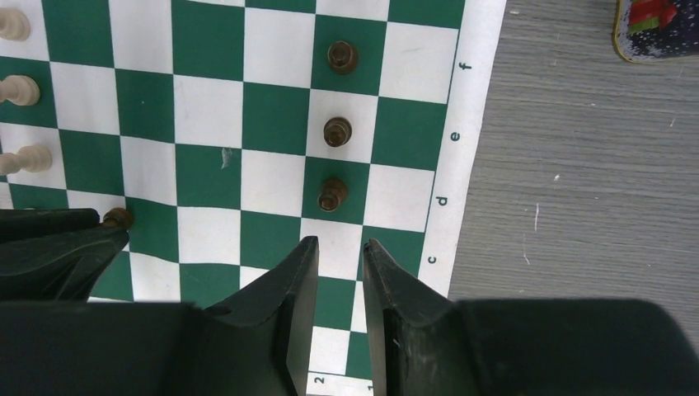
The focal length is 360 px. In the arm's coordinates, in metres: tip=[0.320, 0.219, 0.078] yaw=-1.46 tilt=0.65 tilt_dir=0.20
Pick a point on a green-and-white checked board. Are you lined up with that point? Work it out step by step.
Green-and-white checked board: pixel (195, 92)
Going straight down, the gripper lands at: (347, 209)
Error right in the picture ≈ -0.084 m
Error up in the picture ≈ 0.067 m
Picture right, in the arm's axes = (cos(yaw), sin(yaw)) = (cos(-1.46), sin(-1.46)) = (0.111, -0.994)
Picture up, in the arm's axes = (-sin(yaw), cos(yaw)) = (0.994, 0.111)
Move = error right * picture right + error up * picture up = -0.084 * (0.111, -0.994) + 0.067 * (0.994, 0.111) = (0.057, 0.091) m
Goal = tip + move = (0.320, 0.219) + (0.057, 0.091) = (0.377, 0.310) m
Distance to move = sqrt(0.057^2 + 0.091^2) = 0.107 m
Lined up (within 0.02 m)? 0.107 >= 0.02, so no
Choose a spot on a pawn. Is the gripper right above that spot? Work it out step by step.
Pawn: pixel (18, 86)
Going straight down, the gripper lands at: (347, 209)
Error right in the picture ≈ -0.178 m
Error up in the picture ≈ 0.070 m
Picture right, in the arm's axes = (cos(yaw), sin(yaw)) = (cos(-1.46), sin(-1.46)) = (0.111, -0.994)
Picture up, in the arm's axes = (-sin(yaw), cos(yaw)) = (0.994, 0.111)
Move = error right * picture right + error up * picture up = -0.178 * (0.111, -0.994) + 0.070 * (0.994, 0.111) = (0.050, 0.185) m
Goal = tip + move = (0.320, 0.219) + (0.050, 0.185) = (0.370, 0.404) m
Distance to move = sqrt(0.050^2 + 0.185^2) = 0.192 m
Lined up (within 0.02 m)? 0.192 >= 0.02, so no
